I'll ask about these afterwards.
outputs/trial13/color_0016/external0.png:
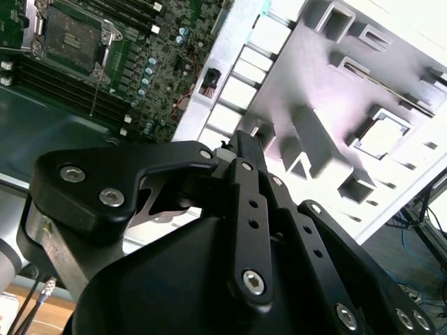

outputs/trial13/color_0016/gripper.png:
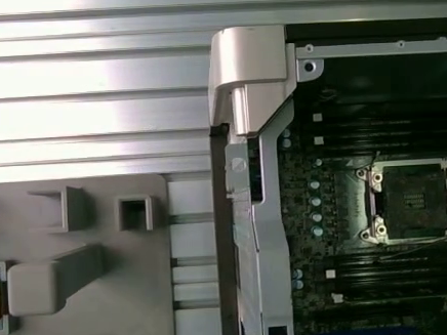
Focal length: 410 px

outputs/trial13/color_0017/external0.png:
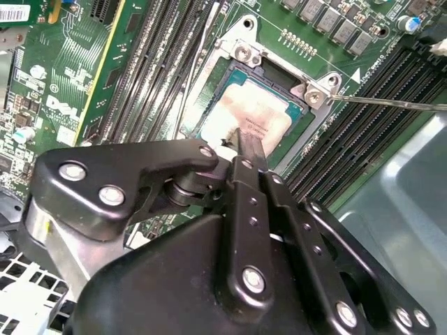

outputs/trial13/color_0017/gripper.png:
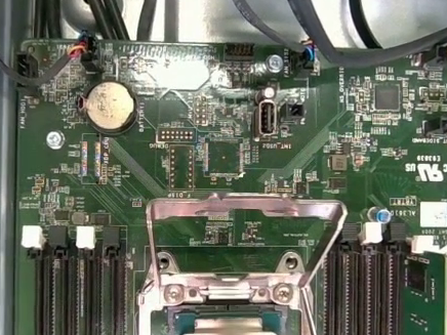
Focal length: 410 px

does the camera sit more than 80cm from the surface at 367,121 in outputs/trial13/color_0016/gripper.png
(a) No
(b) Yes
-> a
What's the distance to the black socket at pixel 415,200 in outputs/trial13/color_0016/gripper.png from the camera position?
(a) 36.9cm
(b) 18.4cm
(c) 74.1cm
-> a
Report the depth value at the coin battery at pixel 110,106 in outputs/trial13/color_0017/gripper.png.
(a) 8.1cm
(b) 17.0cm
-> b
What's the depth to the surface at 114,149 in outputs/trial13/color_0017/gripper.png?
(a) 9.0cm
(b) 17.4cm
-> b
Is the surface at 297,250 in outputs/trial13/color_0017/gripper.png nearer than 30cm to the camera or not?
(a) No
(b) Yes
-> b
